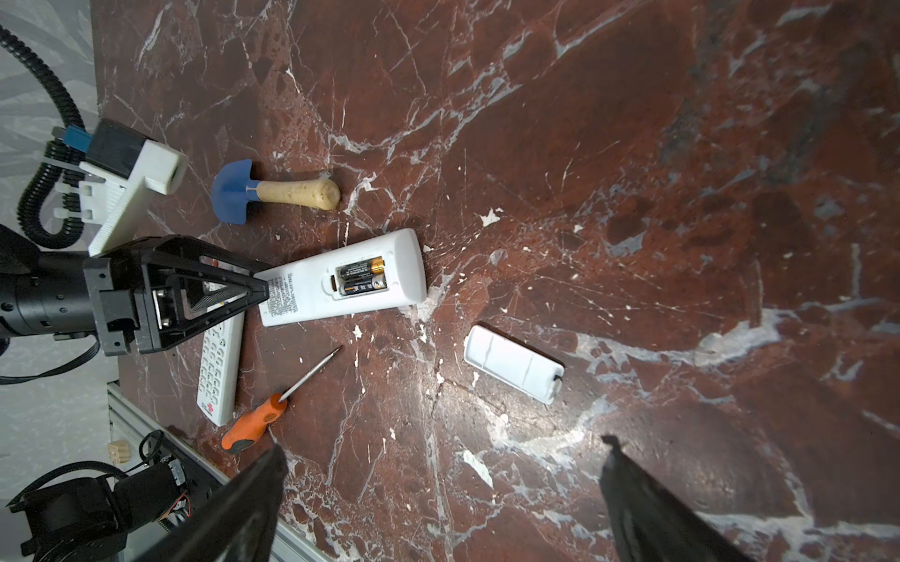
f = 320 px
Is a small rightward camera yaw a good way to centre the white remote? No
Which side of the white remote do I put my fingers on to slide it farther from the gripper, right or left, in the camera view? Right
